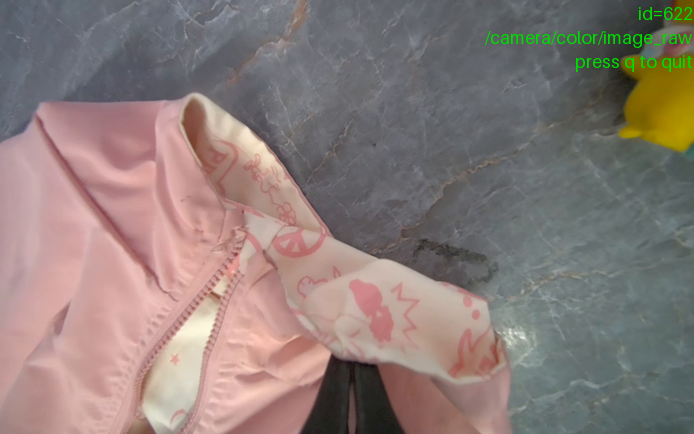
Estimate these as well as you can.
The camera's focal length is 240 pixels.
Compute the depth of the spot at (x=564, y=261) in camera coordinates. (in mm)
115 mm
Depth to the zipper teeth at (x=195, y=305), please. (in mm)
122 mm
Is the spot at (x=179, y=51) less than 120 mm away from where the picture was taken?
no
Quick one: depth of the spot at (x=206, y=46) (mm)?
145 mm
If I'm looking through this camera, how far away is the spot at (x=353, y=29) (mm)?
122 mm
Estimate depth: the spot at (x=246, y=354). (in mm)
123 mm
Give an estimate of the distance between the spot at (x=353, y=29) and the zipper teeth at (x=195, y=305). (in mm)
152 mm
